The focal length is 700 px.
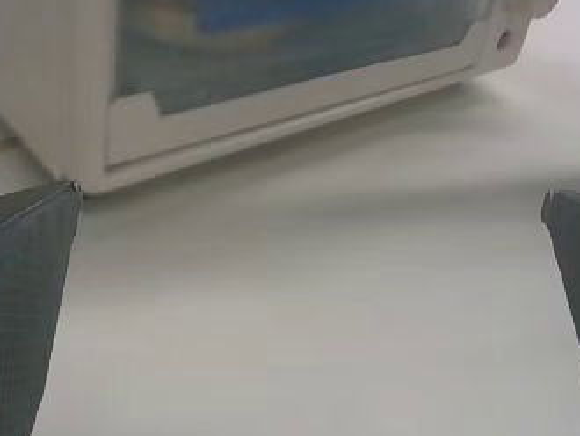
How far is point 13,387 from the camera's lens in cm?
7.7

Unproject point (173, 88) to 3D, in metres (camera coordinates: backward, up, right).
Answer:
(-0.267, 0.051, -0.046)

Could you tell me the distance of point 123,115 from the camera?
0.258 m

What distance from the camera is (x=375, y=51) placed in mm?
343

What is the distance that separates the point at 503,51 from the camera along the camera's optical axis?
422 millimetres

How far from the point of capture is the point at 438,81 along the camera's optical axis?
0.396m

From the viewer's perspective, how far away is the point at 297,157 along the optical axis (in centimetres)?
35.3

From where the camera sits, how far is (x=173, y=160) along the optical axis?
0.286 metres

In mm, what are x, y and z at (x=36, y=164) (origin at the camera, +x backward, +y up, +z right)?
(-308, 24, -115)

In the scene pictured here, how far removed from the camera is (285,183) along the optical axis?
33.1cm

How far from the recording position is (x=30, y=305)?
8.2 cm

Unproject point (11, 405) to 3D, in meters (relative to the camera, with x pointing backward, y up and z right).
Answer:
(-0.077, -0.021, -0.031)
